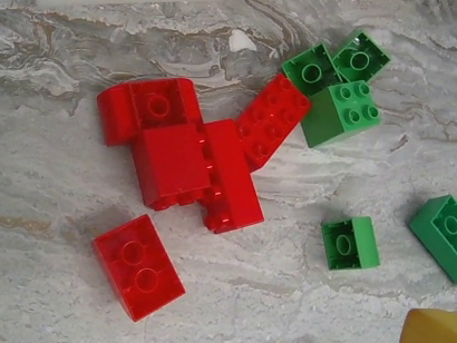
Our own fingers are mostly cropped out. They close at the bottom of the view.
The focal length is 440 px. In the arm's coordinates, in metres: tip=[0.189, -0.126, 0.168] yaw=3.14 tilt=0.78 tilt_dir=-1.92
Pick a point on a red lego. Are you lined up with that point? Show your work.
Red lego: pixel (281, 105)
Where the gripper would land if lowered vertically: (88, 311)
Error right in the picture ≈ 0.117 m
Error up in the picture ≈ 0.129 m
Picture right, in the arm's axes = (cos(yaw), sin(yaw)) = (cos(3.14), sin(3.14)) = (-1.000, 0.002)
Picture up, in the arm's axes = (-sin(yaw), cos(yaw)) = (-0.002, -1.000)
Move = error right * picture right + error up * picture up = 0.117 * (-1.000, 0.002) + 0.129 * (-0.002, -1.000) = (-0.117, -0.129) m
Target = tip + move = (0.189, -0.126) + (-0.117, -0.129) = (0.072, -0.255) m
Length of the move = sqrt((-0.117)^2 + (-0.129)^2) = 0.174 m
Lined up (within 0.02 m)? 0.174 >= 0.02, so no
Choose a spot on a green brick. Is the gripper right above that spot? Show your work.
Green brick: pixel (454, 241)
Where the gripper would land if lowered vertically: (88, 311)
Error right in the picture ≈ 0.252 m
Error up in the picture ≈ 0.045 m
Picture right, in the arm's axes = (cos(yaw), sin(yaw)) = (cos(3.14), sin(3.14)) = (-1.000, 0.002)
Picture up, in the arm's axes = (-sin(yaw), cos(yaw)) = (-0.002, -1.000)
Move = error right * picture right + error up * picture up = 0.252 * (-1.000, 0.002) + 0.045 * (-0.002, -1.000) = (-0.252, -0.044) m
Target = tip + move = (0.189, -0.126) + (-0.252, -0.044) = (-0.063, -0.170) m
Length of the move = sqrt((-0.252)^2 + (-0.044)^2) = 0.256 m
Lined up (within 0.02 m)? 0.256 >= 0.02, so no
